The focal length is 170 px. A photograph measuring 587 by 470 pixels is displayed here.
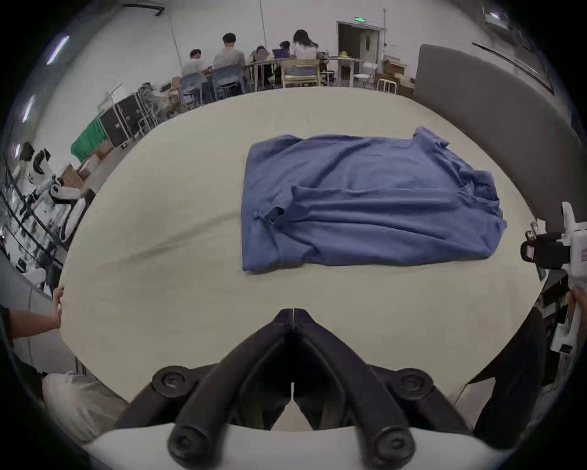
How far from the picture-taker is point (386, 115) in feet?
1.753

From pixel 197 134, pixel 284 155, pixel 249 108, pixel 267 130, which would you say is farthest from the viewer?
pixel 249 108

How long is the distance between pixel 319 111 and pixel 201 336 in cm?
72.5

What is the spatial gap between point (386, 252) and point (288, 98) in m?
0.861

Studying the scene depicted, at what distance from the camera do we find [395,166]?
0.329m

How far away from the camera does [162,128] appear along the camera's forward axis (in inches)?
31.27

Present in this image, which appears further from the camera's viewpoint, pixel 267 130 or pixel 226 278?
pixel 267 130

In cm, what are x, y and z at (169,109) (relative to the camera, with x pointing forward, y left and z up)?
(223.6, 244.5, 250.2)

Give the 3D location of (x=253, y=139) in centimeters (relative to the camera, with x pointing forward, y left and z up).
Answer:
(42.9, 11.1, 26.6)

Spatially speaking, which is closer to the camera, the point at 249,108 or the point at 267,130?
the point at 267,130

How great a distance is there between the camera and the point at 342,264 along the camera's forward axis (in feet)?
0.712

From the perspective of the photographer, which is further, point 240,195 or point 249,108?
point 249,108

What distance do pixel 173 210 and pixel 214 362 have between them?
294 mm

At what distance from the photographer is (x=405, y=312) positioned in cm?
17.5

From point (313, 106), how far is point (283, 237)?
24.89 inches

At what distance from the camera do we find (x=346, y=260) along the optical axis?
216mm

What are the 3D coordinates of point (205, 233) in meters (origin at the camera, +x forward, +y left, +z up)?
(0.264, 0.145, 0.004)

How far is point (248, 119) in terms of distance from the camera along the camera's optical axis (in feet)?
1.788

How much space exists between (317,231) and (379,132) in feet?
1.395

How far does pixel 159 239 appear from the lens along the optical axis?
26.5 centimetres

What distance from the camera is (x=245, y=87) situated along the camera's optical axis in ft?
6.773

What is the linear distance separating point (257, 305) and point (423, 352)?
0.722ft

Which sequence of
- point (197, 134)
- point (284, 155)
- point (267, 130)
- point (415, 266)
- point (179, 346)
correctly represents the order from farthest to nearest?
1. point (197, 134)
2. point (267, 130)
3. point (284, 155)
4. point (415, 266)
5. point (179, 346)
